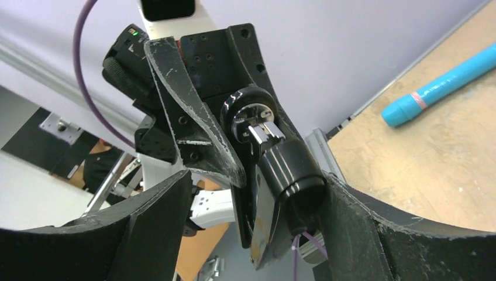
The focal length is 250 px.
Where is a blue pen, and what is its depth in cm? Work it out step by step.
Pixel: (409, 105)
Opposite edges: (437, 78), (447, 94)
Size in pixels = √((447 - 437)² + (94 - 78)²) = 19 px
Real size ≈ 3.3 cm
Distance from the camera = focal length · real size / size in pixels = 250 · 3.3 / 19 = 43.4 cm
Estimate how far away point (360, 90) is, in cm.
64.1
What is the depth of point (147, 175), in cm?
39.7
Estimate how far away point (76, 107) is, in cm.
82.8
